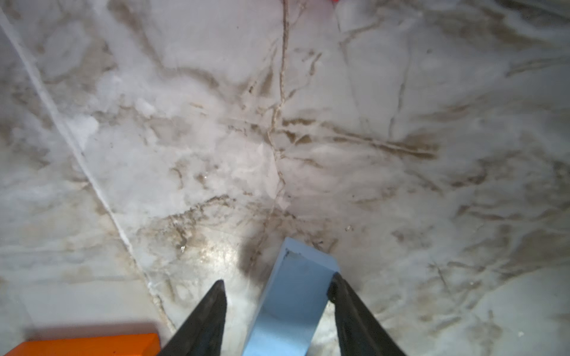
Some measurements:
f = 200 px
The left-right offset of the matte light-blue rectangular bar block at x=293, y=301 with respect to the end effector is 0.2 inches to the right.
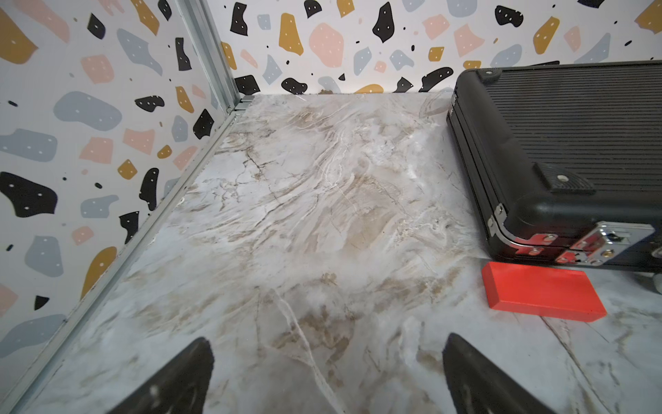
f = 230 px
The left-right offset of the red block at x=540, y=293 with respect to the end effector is 5.6 inches to the right.
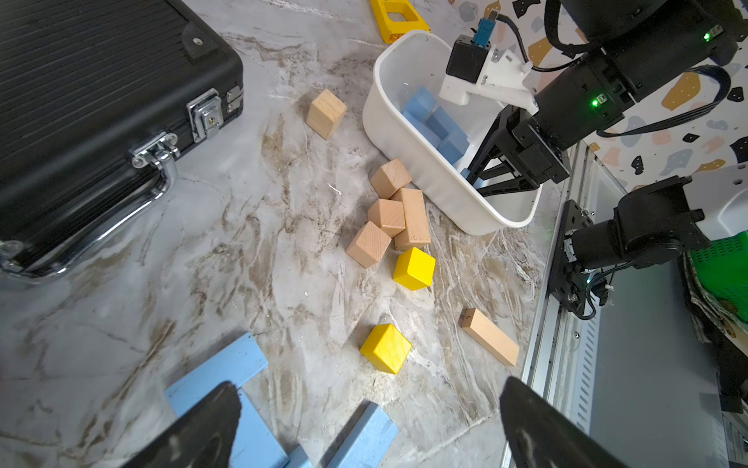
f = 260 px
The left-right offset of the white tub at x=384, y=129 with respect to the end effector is 0.6 inches to the right.
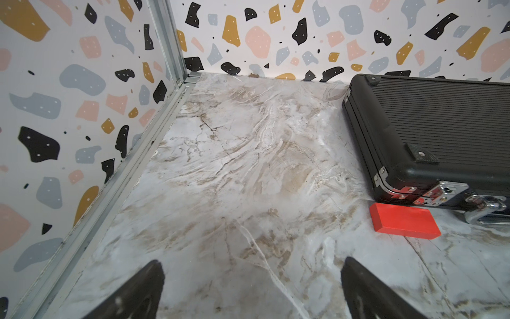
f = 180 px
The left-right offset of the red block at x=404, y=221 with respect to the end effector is 6.7 inches to the right.
